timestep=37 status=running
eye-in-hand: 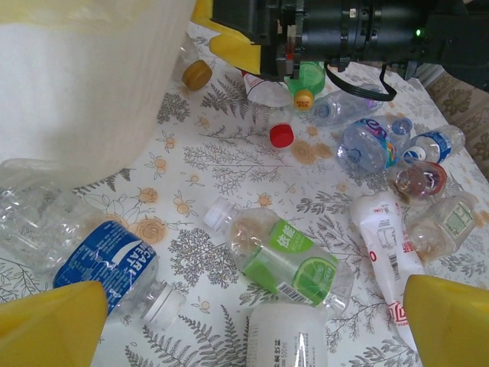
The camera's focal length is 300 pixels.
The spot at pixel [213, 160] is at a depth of 374 millimetres.
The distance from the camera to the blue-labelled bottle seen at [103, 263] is 207 millimetres.
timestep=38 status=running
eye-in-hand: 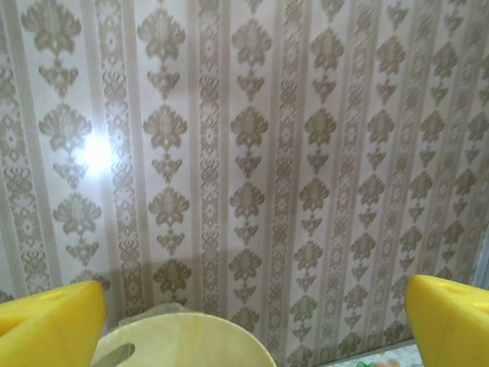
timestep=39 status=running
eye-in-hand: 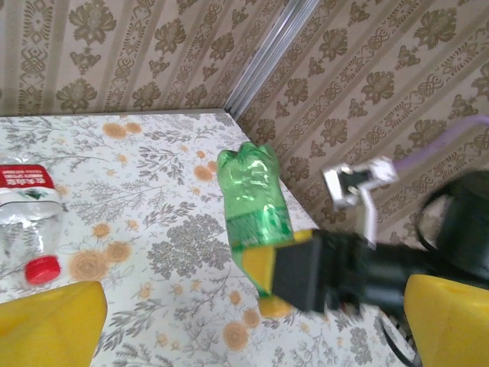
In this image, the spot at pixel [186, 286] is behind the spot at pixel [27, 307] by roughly 355 millimetres.
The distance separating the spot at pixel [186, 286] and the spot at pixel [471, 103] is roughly 586 millimetres.
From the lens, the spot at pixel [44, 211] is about 357 millimetres away.
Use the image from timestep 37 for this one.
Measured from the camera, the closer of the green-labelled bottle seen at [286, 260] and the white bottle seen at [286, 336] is the white bottle.
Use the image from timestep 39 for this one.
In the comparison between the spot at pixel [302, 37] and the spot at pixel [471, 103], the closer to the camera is the spot at pixel [471, 103].
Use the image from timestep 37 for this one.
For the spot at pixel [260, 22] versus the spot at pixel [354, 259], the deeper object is the spot at pixel [354, 259].
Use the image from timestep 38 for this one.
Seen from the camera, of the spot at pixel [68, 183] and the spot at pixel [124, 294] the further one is the spot at pixel [124, 294].
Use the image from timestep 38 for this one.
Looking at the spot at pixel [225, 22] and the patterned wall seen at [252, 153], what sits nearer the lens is the spot at pixel [225, 22].
